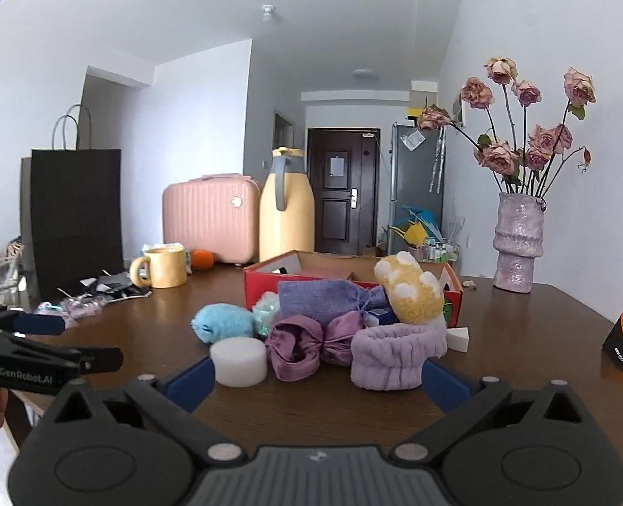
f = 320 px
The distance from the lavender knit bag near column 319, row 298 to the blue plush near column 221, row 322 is 13.0 centimetres.
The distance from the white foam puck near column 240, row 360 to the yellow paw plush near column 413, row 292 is 19.3 centimetres.
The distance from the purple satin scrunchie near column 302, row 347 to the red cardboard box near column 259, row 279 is 18.3 centimetres.
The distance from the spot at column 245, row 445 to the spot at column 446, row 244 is 224.8 centimetres.
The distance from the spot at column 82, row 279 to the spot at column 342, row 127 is 494.0 centimetres.
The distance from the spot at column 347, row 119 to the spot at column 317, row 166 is 94.4 centimetres.
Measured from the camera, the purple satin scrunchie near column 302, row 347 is 32.9 centimetres away.
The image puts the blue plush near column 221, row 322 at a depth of 38.3 centimetres.
